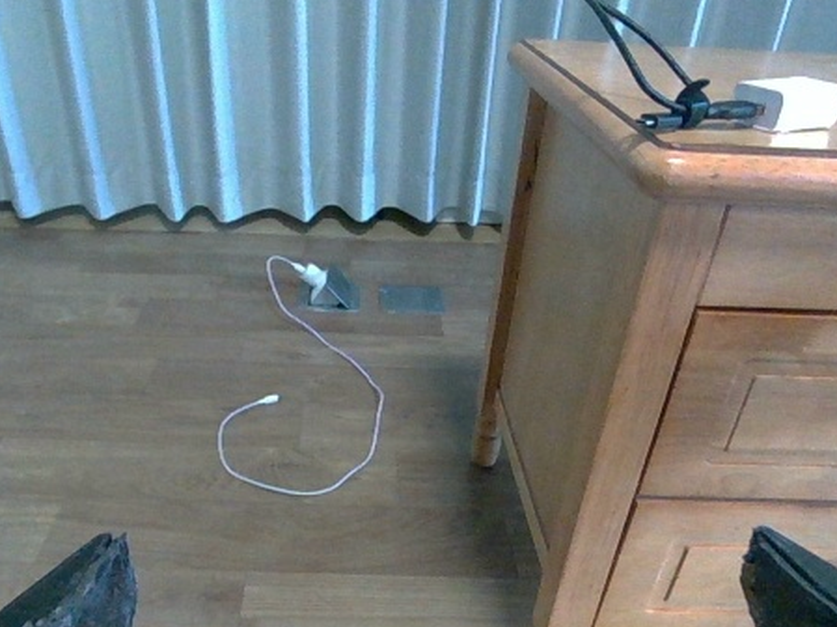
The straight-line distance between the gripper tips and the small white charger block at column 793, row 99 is 17 inches.
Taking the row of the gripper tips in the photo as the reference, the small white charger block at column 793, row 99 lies above it.
